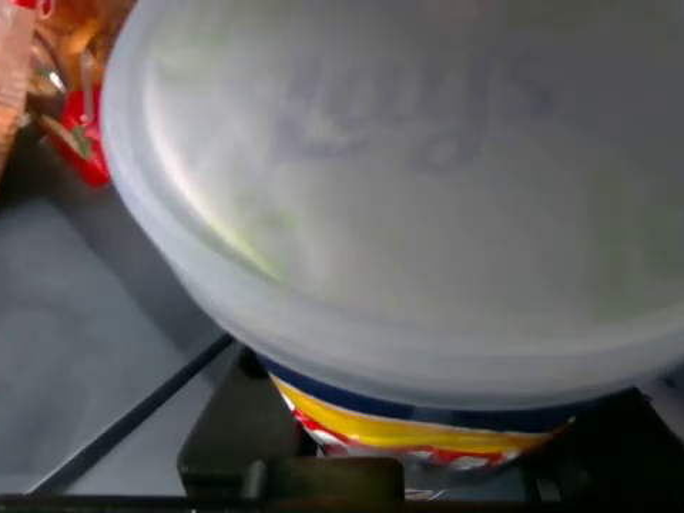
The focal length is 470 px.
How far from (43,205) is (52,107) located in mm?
71

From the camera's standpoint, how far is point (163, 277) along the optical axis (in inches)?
11.64

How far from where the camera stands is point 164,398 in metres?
0.251

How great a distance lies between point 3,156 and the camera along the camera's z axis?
303 millimetres

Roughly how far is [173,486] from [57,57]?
0.250 meters

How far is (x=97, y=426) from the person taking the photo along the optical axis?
24.6cm

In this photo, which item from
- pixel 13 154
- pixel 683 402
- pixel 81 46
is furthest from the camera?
pixel 13 154

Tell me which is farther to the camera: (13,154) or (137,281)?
(13,154)

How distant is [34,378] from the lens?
0.266 m

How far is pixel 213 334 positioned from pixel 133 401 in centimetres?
5.1

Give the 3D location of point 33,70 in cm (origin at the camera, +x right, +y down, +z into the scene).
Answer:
(-17.9, -10.9, 28.5)

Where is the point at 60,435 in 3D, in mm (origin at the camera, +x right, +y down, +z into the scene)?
(-141, 90, 246)

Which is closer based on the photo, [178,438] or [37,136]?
[178,438]

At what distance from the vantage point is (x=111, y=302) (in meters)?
0.288

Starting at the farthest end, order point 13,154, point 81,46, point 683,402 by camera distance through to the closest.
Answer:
point 13,154, point 81,46, point 683,402

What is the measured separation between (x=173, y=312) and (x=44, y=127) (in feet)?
0.526

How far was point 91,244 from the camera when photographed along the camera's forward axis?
0.316 meters

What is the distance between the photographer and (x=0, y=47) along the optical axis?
0.838ft

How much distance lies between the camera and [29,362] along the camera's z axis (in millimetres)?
271

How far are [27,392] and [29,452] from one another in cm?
3.3

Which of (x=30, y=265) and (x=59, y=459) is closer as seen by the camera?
(x=59, y=459)

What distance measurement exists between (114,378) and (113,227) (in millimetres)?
110

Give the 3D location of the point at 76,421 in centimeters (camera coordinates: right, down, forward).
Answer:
(-13.5, 8.4, 24.9)
